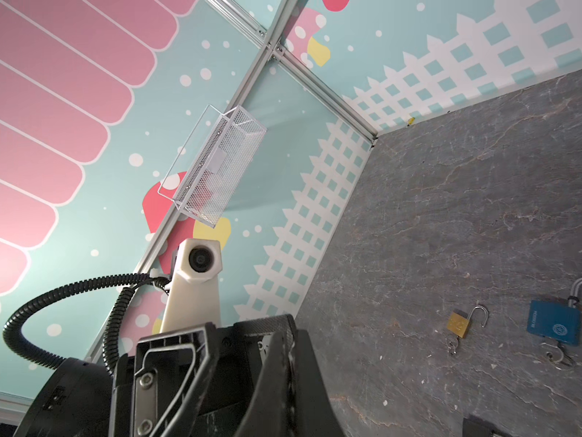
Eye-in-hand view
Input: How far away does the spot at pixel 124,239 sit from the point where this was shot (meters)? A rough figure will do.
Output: 0.61
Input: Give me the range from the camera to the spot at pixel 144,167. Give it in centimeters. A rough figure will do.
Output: 62
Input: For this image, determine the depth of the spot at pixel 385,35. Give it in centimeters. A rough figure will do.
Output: 52
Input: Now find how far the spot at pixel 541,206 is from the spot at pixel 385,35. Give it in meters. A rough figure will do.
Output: 0.43
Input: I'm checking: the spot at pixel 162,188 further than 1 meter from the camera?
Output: No
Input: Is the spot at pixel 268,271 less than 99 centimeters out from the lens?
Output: Yes
